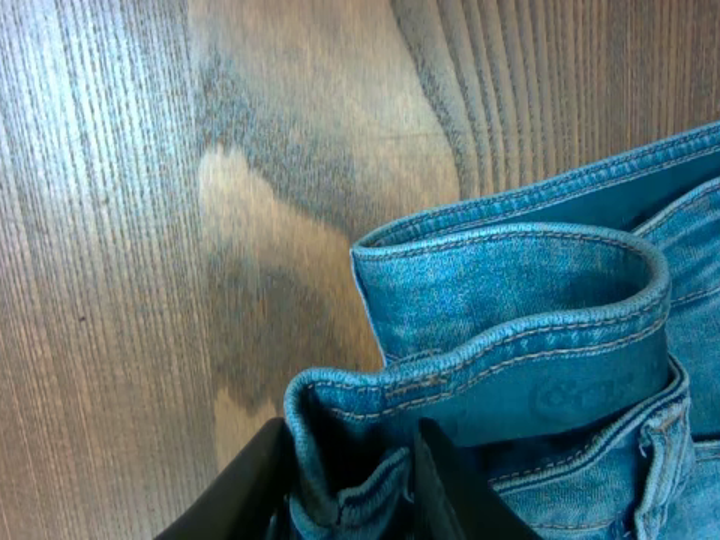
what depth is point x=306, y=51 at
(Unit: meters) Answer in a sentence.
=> The z-distance from the camera to point x=306, y=51 is 0.18 meters.
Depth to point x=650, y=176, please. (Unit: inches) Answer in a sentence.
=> Along the camera's viewing axis, point x=650, y=176 is 7 inches out.
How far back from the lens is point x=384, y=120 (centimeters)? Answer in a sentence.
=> In camera coordinates, point x=384, y=120 has a depth of 18 centimeters.
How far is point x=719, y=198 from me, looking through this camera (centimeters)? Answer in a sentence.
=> Along the camera's viewing axis, point x=719, y=198 is 17 centimeters out.
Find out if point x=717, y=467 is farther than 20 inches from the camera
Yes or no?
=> no
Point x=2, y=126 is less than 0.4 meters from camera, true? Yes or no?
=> yes
